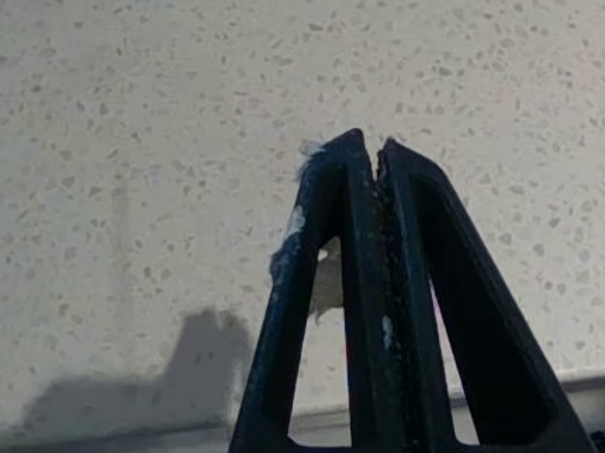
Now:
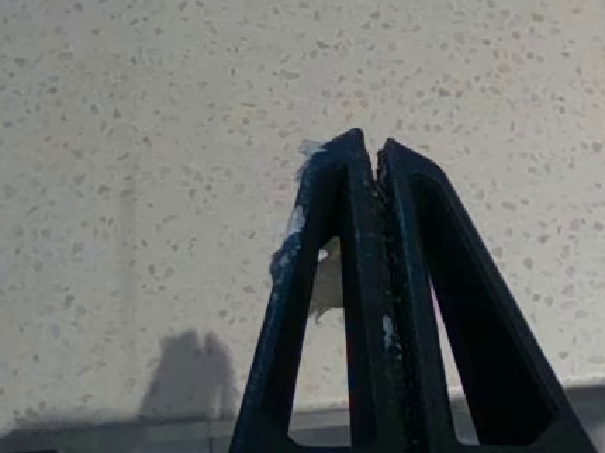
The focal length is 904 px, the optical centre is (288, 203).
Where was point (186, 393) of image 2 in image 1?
[188, 399]
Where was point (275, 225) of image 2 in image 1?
[273, 221]
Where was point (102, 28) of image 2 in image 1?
[84, 20]
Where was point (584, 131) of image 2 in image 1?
[594, 107]
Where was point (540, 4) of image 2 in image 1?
out of view
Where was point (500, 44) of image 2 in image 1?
[502, 18]
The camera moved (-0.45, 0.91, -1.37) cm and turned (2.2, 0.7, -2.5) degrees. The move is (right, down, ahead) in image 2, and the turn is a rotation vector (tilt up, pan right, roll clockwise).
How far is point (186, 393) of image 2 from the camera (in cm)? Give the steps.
Same point in image 1: (188, 399)
Lens distortion: small
Without the rotation = (188, 399) rotated by (-2.2, -0.7, 2.5) degrees = (167, 431)
Shift in y = 431 − 393 = 38 px
Pixels from centre = 431 − 203 = 228 px
Depth = (focal length × move down − pixels from centre × move ahead) / shift = (904 × 0.91 − 228 × (-1.37)) / 38 = (822.64 − (-312.36)) / 38 = 1135 / 38 = 29.9 cm
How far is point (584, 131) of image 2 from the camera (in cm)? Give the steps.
Same point in image 1: (594, 107)
Lens distortion: small
Without the rotation = (594, 107) rotated by (-2.2, -0.7, 2.5) degrees = (584, 155)
Shift in y = 155 − 131 = 24 px
Pixels from centre = 155 − 203 = -48 px
Depth = (focal length × move down − pixels from centre × move ahead) / shift = (904 × 0.91 − (-48) × (-1.37)) / 24 = (822.64 − 65.76) / 24 = 756.88 / 24 = 31.5 cm
